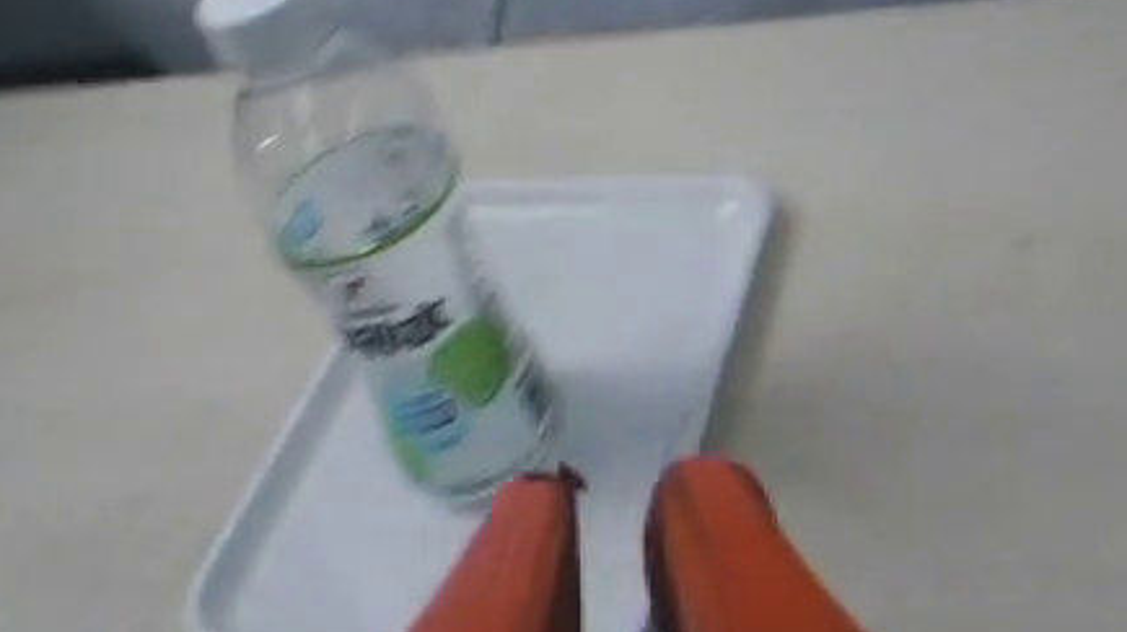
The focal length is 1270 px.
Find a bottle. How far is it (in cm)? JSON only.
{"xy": [348, 169], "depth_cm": 43.0}
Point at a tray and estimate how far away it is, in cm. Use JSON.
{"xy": [625, 275], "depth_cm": 62.4}
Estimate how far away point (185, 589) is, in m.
0.537
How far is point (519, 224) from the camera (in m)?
0.676
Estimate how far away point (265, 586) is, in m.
0.529
